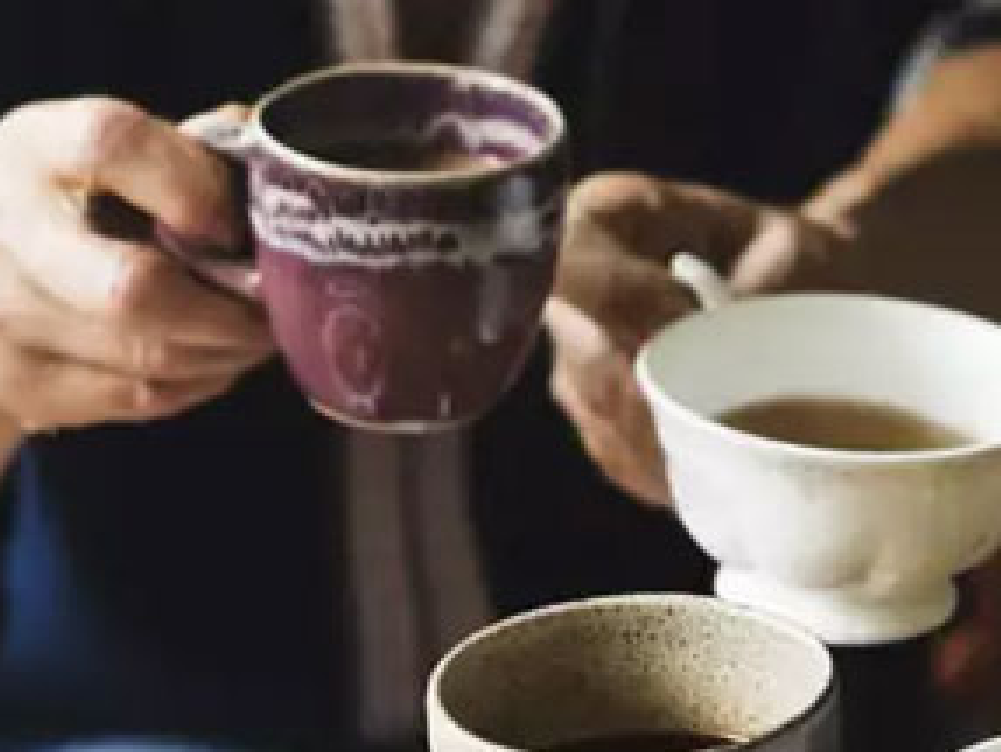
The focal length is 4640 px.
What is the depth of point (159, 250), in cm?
114.4
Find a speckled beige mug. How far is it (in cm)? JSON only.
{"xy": [624, 701], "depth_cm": 95.9}
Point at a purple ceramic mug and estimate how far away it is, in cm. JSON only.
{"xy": [397, 236], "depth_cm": 106.1}
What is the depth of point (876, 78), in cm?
139.4
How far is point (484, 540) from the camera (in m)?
1.390
